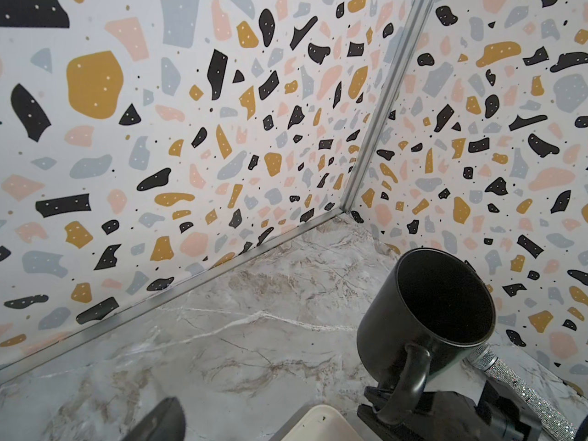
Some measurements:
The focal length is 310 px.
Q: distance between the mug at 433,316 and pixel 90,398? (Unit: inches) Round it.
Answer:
17 in.
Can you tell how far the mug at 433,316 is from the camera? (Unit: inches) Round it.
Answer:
11 in.
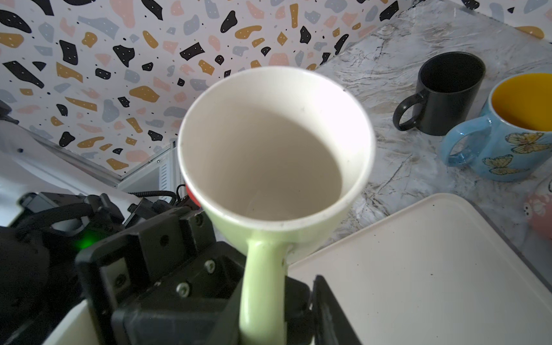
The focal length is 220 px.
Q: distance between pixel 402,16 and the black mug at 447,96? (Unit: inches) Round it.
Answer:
14 in.
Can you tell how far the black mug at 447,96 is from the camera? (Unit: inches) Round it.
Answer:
12 in.
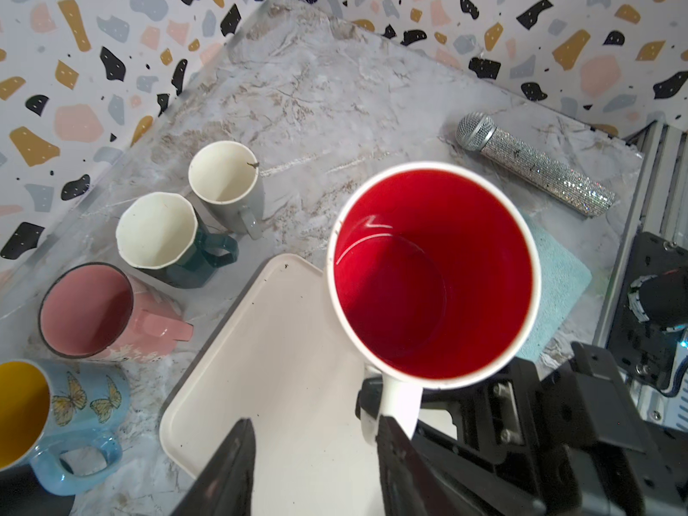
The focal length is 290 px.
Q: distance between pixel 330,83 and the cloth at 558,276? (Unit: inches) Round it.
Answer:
18 in.
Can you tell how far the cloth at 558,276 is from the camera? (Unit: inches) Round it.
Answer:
17 in.
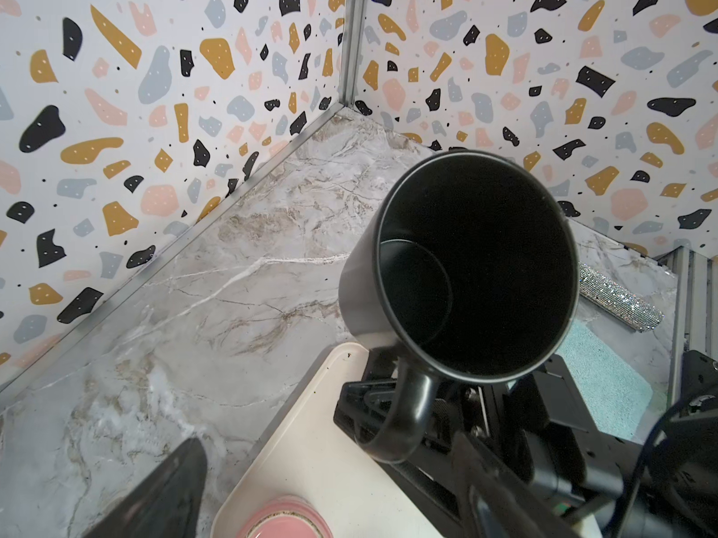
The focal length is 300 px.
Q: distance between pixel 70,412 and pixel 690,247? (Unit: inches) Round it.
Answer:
40 in.
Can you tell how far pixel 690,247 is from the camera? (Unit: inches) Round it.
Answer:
24 in.
